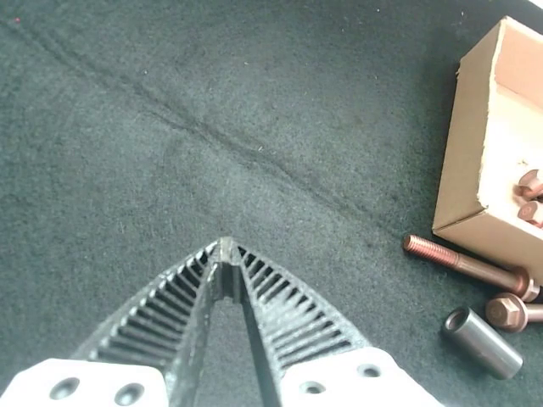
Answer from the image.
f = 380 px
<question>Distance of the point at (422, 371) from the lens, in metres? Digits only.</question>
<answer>0.200</answer>
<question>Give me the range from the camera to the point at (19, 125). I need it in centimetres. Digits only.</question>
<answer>21.1</answer>
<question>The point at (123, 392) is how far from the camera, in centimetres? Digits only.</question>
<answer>7.1</answer>
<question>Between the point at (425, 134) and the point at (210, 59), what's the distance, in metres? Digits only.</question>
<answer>0.162</answer>
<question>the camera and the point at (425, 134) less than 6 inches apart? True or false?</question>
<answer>False</answer>
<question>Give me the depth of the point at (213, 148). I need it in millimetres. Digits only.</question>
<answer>231</answer>
